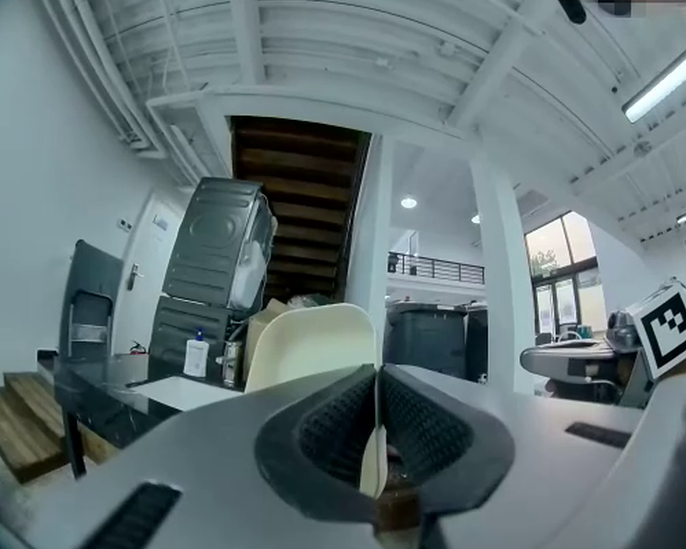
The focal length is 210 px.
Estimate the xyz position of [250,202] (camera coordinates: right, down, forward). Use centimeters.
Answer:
(-62.0, -46.3, 130.2)

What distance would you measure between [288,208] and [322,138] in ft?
2.781

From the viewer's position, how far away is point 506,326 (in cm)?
102.5

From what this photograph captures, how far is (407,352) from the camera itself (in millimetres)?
1225

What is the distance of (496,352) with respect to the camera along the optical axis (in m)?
1.071

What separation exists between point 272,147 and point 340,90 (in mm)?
904

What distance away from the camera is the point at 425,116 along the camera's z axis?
127.0 centimetres

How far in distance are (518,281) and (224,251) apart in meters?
1.851

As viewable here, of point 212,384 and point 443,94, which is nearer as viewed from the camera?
point 212,384

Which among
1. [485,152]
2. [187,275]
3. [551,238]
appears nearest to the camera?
[187,275]

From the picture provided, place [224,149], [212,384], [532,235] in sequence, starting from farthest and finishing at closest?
1. [532,235]
2. [224,149]
3. [212,384]

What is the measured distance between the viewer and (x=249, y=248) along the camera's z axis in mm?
1338

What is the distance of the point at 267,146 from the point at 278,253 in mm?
1255

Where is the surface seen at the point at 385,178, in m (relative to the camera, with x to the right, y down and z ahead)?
(0.295, -0.697, 1.381)

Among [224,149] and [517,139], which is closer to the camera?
[517,139]

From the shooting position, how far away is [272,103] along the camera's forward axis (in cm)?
132.4

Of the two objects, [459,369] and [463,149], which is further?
[463,149]

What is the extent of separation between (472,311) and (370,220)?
3.341 feet

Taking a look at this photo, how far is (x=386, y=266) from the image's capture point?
123.3cm

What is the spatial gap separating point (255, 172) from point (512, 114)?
2542mm

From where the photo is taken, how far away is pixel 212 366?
80.6 cm

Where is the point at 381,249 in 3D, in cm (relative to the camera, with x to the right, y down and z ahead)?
(23.5, -15.2, 125.5)

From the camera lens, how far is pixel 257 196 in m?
1.340
